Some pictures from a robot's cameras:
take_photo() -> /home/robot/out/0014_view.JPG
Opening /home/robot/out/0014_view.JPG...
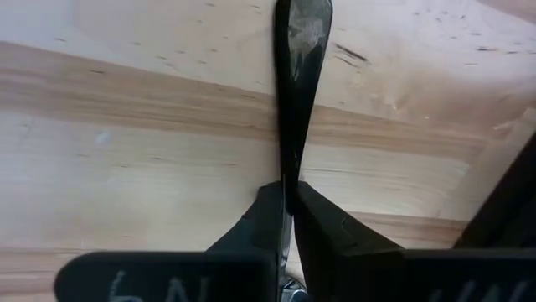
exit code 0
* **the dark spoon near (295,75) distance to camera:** 6.7 cm
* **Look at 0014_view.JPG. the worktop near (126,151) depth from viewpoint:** 7.0 cm
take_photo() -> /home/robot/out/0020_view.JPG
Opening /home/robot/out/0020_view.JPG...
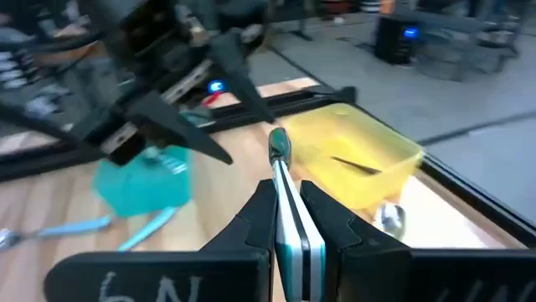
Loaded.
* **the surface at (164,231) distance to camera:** 36.6 cm
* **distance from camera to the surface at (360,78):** 294.2 cm
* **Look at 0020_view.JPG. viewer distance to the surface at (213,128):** 56.5 cm
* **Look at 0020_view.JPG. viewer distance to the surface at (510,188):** 152.7 cm
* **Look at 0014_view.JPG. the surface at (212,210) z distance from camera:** 8.4 cm
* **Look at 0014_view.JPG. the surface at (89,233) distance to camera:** 8.1 cm
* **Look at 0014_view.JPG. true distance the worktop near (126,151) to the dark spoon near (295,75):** 4.7 cm
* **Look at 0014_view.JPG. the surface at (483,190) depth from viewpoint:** 11.1 cm
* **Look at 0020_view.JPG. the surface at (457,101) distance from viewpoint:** 240.8 cm
